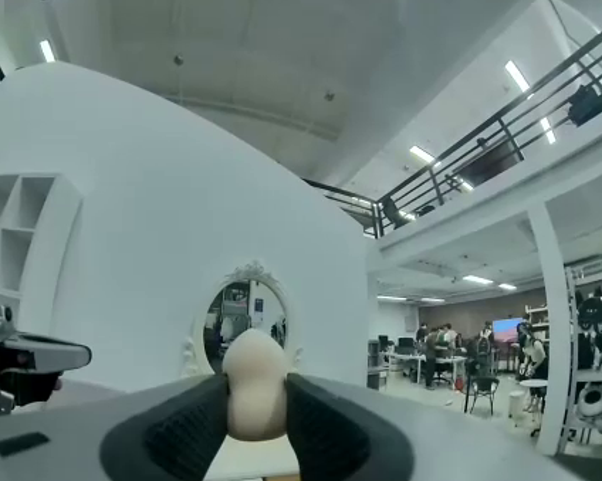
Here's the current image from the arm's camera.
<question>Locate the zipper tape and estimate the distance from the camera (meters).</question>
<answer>I can't spot any zipper tape.</answer>
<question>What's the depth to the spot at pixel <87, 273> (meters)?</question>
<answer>Looks like 0.76 m.</answer>
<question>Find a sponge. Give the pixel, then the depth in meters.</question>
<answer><256, 385>, 0.09 m</answer>
